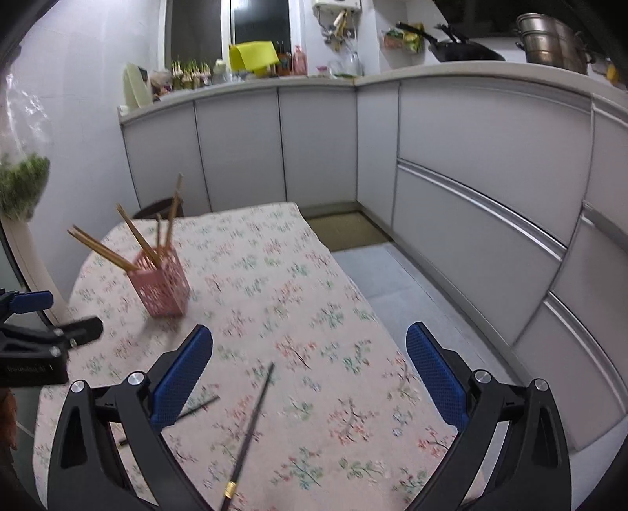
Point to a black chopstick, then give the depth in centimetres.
x=251, y=429, 20.8 centimeters
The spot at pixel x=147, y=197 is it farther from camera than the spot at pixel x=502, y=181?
yes
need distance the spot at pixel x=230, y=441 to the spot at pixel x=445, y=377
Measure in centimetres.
23.3 centimeters
